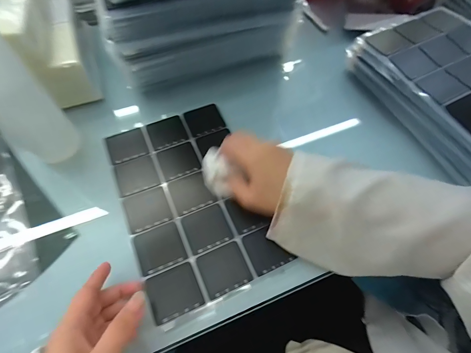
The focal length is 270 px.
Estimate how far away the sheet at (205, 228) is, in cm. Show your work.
Edge pixels: (145, 125), (226, 294)
Real size ≈ 24.4 cm
Apparent size = sqrt((226 - 145)^2 + (294 - 125)^2) = 187 px
Distance from the camera = focal length * real size / apparent size = 270 * 24.4 / 187 = 35.2 cm
